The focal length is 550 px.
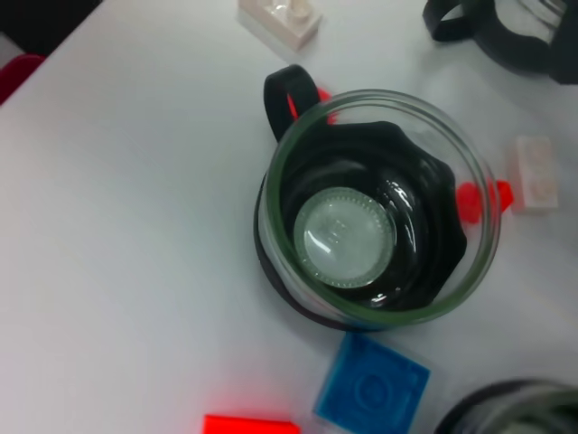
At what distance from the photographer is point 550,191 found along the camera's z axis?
23.1 centimetres

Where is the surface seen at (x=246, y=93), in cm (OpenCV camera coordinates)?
(-2.0, -5.1, 22.2)

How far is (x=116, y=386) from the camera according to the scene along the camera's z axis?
0.186 meters

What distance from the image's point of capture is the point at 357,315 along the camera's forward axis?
0.171 m

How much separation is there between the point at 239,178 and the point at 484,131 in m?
0.109

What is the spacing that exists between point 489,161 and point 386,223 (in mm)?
57

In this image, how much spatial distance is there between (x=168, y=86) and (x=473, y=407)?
168 mm

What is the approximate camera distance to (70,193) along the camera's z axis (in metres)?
0.199

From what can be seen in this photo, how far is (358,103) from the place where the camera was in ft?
0.627

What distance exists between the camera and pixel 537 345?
0.219 meters

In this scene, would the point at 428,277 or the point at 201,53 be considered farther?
the point at 201,53

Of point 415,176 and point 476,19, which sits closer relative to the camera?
point 415,176

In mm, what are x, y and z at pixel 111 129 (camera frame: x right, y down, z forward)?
(-69, -34, 208)

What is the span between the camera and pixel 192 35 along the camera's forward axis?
0.733 feet

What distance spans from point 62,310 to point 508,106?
20.0 centimetres

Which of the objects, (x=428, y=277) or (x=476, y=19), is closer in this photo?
(x=428, y=277)

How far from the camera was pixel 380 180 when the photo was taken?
8.32 inches

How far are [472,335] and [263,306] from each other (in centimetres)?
8.3

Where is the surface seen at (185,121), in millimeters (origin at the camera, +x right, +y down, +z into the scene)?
(-42, -38, 214)

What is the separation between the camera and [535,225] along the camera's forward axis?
0.232m

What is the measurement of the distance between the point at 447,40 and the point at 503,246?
9.4 centimetres
